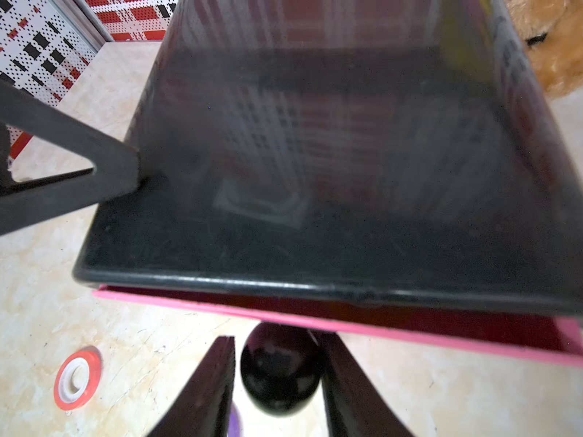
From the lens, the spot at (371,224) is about 7.8 cm away.
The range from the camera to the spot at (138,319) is 27.6 cm.
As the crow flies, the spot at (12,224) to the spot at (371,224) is 11.7 cm.
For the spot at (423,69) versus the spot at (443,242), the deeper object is the spot at (423,69).
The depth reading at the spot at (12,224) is 7.4 cm.
